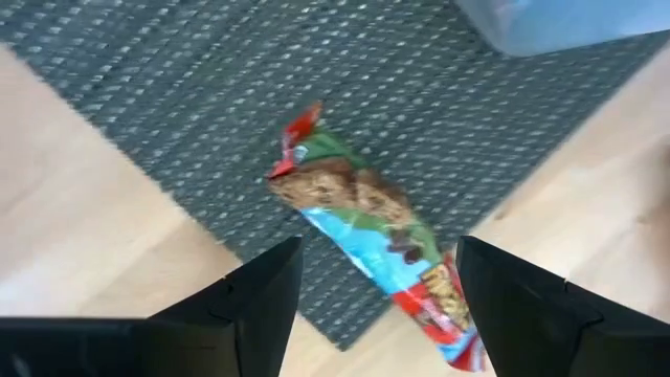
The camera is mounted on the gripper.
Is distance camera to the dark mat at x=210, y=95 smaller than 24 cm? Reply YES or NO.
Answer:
YES
